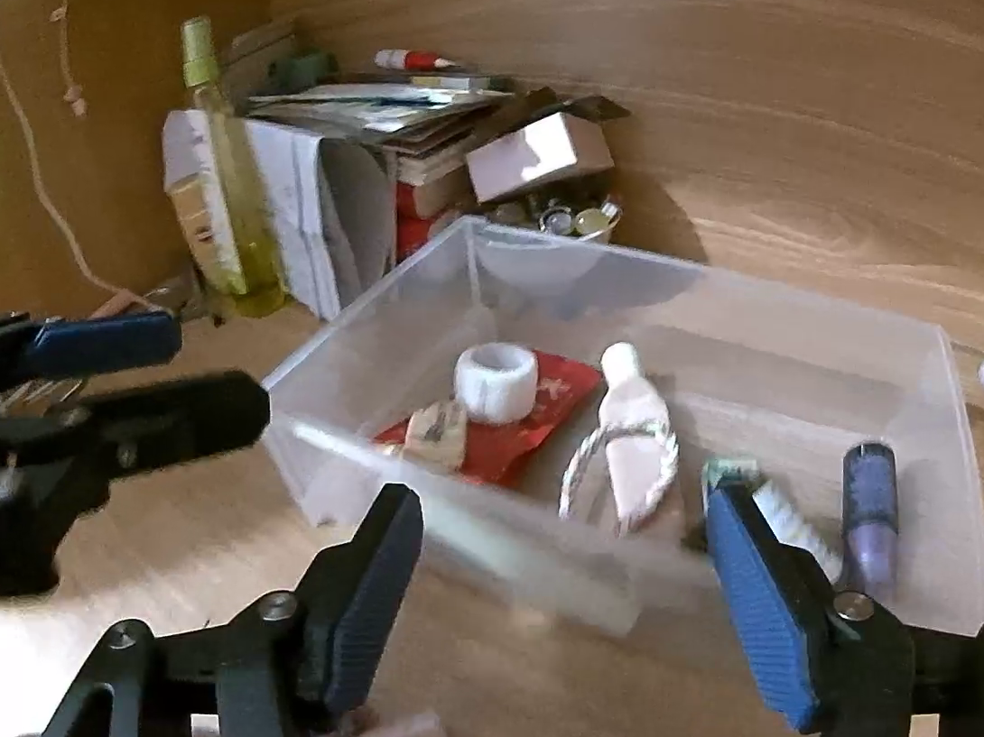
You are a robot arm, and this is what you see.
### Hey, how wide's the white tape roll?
3.8 cm

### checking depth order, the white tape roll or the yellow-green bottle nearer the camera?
the white tape roll

